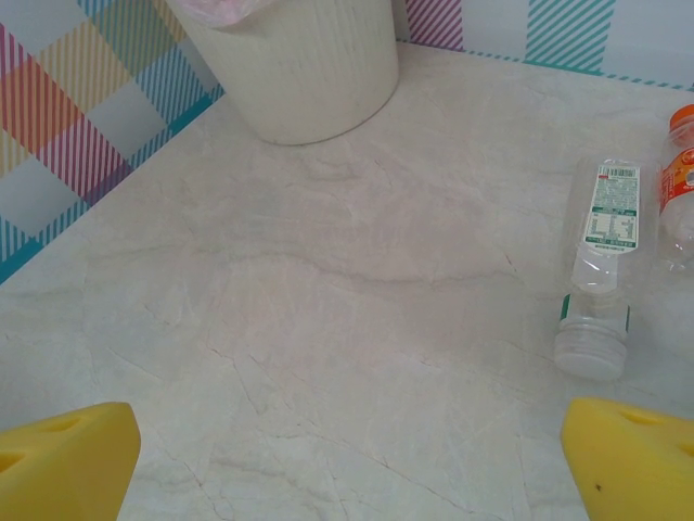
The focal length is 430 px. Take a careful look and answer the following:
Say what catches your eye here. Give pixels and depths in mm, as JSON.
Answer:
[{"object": "green-label bottle", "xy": [599, 272], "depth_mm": 282}, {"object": "bin", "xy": [316, 76], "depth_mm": 448}]

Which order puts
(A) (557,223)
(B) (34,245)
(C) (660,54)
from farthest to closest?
(B) (34,245), (C) (660,54), (A) (557,223)

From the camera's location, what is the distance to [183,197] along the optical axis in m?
0.540

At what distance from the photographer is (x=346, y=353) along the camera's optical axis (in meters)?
0.355

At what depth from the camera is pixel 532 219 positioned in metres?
0.377

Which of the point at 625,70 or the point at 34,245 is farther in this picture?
the point at 34,245

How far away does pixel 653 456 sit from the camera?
0.067 metres

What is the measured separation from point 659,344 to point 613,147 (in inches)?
7.83

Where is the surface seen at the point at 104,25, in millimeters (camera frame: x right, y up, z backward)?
(-318, 317, -566)

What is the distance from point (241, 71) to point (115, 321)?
11.69 inches

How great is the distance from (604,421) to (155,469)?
0.361 meters

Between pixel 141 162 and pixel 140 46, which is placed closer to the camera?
pixel 140 46

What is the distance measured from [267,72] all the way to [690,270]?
41.2cm

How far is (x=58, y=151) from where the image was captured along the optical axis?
59.0 cm

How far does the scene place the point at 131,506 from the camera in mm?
332

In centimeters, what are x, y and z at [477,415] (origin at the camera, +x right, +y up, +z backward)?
(9.6, -10.8, -29.9)

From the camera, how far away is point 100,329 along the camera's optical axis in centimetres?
45.0

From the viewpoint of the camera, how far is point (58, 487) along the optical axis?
0.070 metres
